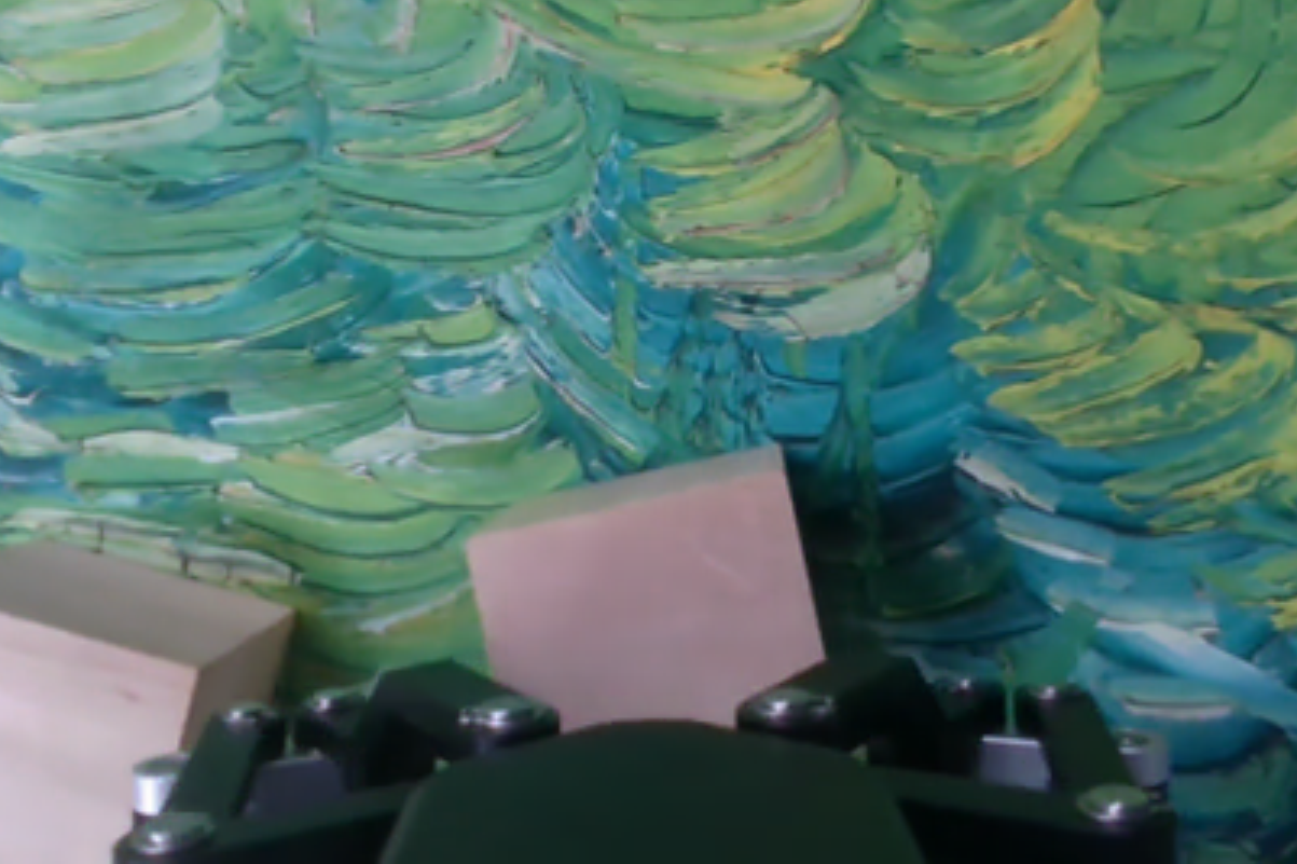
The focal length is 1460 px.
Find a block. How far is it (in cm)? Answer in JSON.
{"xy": [645, 603], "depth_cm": 25.7}
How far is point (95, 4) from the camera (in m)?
0.326
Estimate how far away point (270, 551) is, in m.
0.318
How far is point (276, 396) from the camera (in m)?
0.320
